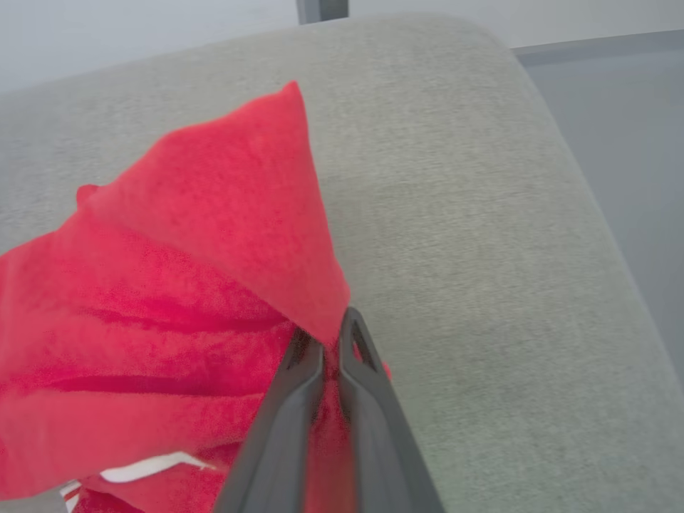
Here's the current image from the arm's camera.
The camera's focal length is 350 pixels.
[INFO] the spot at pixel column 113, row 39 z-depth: 0.431 m
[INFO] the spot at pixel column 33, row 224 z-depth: 0.221 m
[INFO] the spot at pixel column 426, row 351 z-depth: 0.170 m
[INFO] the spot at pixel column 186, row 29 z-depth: 0.443 m
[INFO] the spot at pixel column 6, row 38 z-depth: 0.400 m
